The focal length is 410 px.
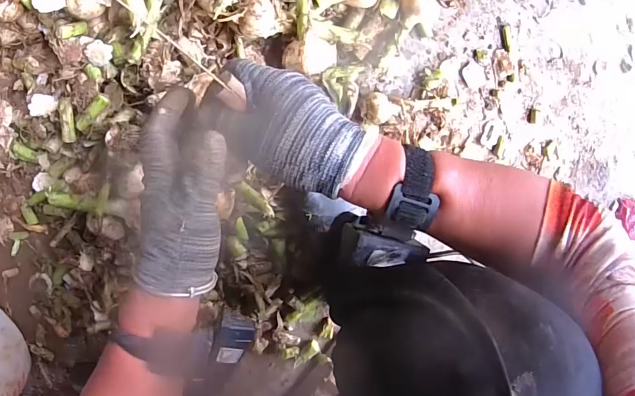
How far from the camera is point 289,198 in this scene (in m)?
0.514

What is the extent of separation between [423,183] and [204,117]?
0.169 m

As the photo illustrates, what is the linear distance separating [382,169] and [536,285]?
0.144 metres

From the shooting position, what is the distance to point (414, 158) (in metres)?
0.281

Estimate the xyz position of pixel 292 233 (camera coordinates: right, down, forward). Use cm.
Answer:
(-3.3, 4.7, 53.6)

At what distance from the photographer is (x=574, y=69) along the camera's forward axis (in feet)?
1.915

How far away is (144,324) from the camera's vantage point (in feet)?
0.842

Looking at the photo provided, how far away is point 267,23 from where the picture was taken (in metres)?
0.408

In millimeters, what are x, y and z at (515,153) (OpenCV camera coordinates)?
(324, -77, 603)

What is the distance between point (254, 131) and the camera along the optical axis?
28.9 cm

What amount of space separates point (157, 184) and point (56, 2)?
0.246m

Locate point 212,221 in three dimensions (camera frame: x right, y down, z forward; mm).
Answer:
(-71, 16, 270)

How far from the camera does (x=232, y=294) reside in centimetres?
52.9

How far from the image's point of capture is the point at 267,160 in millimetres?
282

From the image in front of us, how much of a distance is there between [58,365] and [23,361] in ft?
0.215

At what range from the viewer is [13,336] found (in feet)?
1.574
